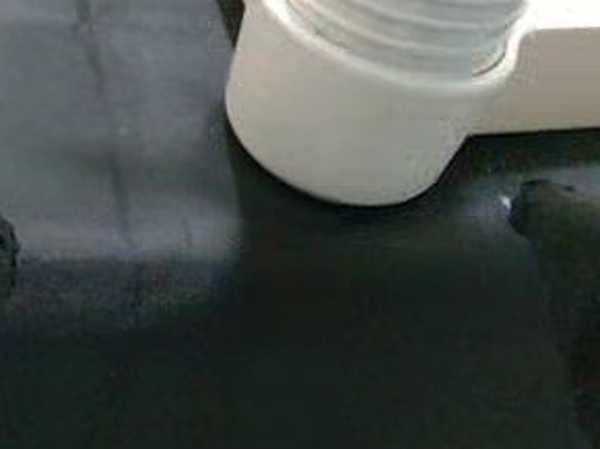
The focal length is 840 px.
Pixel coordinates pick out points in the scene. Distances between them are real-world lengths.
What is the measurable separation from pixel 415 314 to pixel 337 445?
45 millimetres

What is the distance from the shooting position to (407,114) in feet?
0.546

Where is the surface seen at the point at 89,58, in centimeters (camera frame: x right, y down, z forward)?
(-5.2, -4.1, 20.0)

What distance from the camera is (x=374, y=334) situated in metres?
0.195

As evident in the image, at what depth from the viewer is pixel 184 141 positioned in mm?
190

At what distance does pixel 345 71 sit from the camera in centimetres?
15.9

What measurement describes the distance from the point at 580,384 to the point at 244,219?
0.317 feet

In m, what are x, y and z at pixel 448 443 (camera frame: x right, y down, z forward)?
(0.038, 0.057, 0.232)

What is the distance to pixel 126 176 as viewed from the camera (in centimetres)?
17.8

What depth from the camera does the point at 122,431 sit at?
0.617 ft

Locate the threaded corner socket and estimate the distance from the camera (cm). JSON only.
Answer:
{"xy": [374, 68], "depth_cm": 15.8}

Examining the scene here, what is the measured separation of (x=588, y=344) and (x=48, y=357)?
11.1cm

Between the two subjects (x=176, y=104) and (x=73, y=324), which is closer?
(x=73, y=324)

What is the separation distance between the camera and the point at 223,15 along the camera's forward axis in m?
0.229

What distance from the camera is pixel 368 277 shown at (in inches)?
7.34

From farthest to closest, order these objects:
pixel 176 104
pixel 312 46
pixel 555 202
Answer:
pixel 176 104
pixel 312 46
pixel 555 202

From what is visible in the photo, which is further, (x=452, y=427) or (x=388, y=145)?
(x=452, y=427)
